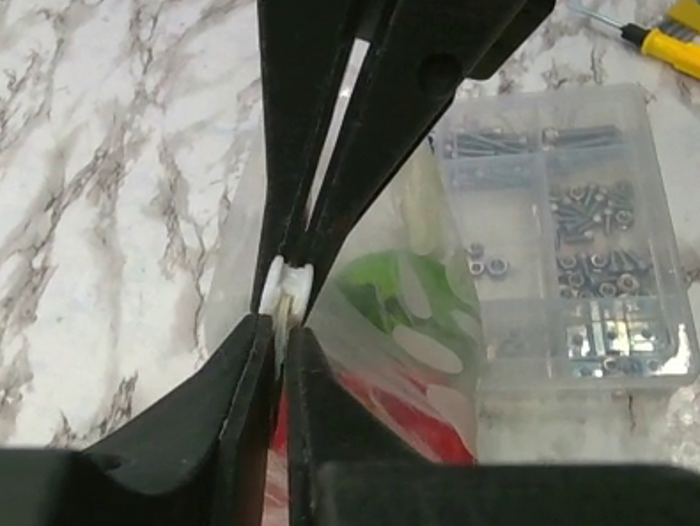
z offset the surface at (x=179, y=257) from the surface at (x=560, y=438) ... 9.9 centimeters
depth reading for the surface at (x=670, y=57) ... 50.7 centimeters
camera-nearest of the surface at (x=183, y=424) and the surface at (x=617, y=147) ... The surface at (x=183, y=424)
